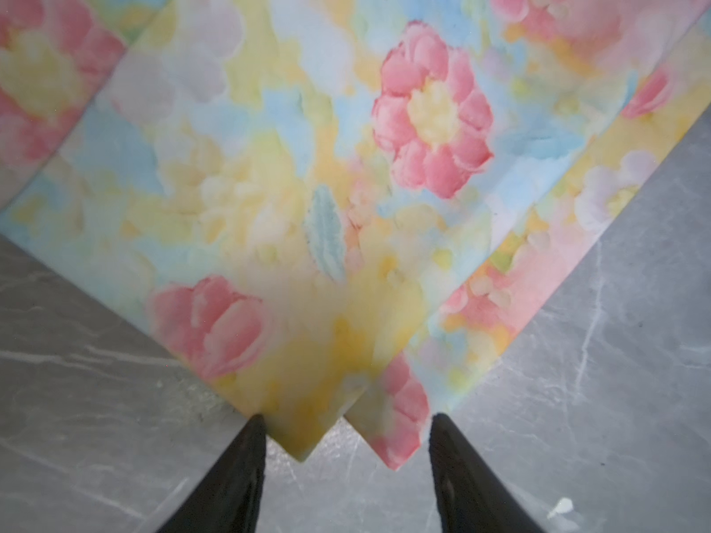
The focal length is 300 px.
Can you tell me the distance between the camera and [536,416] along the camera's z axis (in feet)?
0.456

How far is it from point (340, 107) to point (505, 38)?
0.063 m

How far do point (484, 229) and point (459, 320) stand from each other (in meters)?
0.033

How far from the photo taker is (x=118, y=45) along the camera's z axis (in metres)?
0.082

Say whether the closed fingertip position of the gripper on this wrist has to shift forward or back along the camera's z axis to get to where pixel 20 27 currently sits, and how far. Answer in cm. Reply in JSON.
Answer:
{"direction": "back", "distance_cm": 1.7}

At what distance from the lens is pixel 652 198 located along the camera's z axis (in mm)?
140

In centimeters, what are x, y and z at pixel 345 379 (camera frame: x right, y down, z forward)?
(-0.4, 3.6, 10.4)

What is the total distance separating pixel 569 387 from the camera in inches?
5.54

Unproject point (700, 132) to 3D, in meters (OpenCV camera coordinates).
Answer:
(0.161, -0.059, 0.142)

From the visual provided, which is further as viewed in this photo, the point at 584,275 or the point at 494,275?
the point at 584,275

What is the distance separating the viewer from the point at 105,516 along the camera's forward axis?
11.5 centimetres

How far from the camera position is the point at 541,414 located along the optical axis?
139 mm

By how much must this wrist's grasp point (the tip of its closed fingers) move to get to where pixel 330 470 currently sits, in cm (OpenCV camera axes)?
(-0.8, 3.1, 3.2)

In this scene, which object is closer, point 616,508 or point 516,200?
point 516,200

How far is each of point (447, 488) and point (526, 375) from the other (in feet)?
0.250

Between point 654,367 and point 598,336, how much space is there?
35 millimetres

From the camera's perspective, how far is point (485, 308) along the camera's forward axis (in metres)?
0.116

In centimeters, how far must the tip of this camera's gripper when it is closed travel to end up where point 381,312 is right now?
3.7

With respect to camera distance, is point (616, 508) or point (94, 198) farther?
point (616, 508)

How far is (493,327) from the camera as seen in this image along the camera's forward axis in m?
0.116

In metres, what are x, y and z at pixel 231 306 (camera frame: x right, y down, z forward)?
(-0.041, 0.012, 0.097)

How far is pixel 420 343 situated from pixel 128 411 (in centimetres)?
11.4

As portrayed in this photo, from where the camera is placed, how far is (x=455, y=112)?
102mm

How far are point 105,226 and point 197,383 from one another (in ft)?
0.204

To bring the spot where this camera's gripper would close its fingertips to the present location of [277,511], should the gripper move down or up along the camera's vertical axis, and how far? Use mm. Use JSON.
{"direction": "down", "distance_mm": 45}
